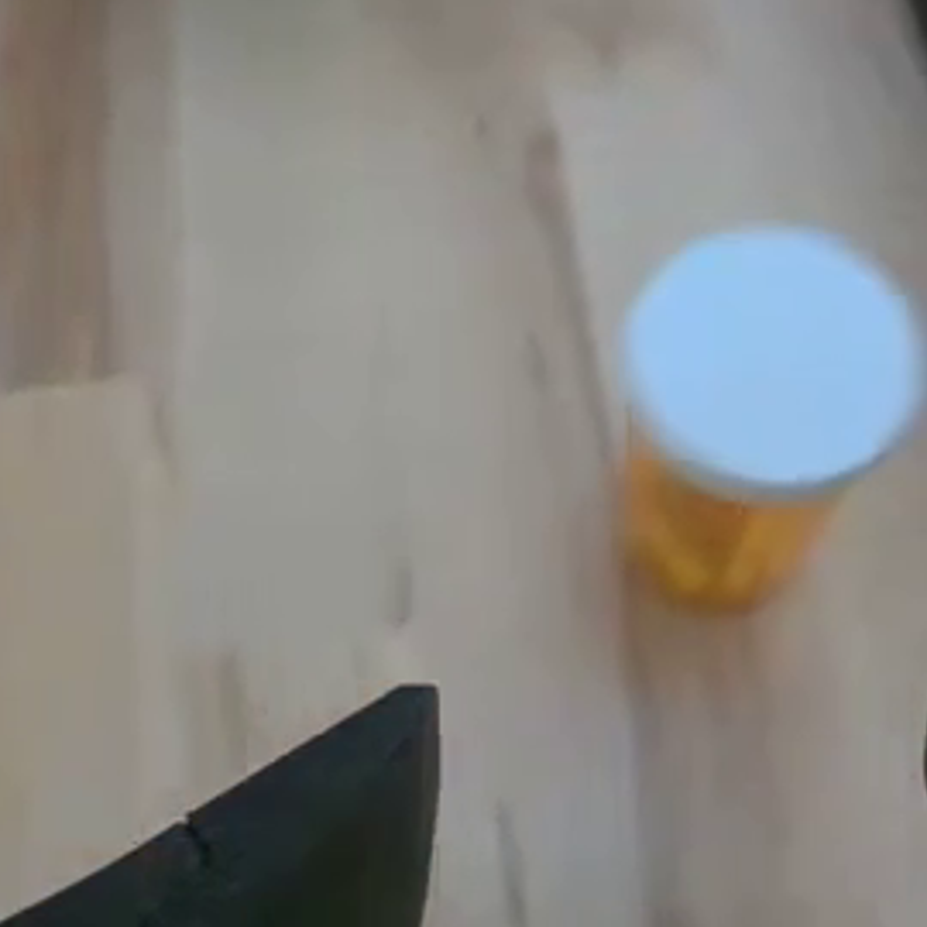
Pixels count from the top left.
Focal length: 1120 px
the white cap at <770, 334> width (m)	0.04
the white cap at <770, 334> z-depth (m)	0.17
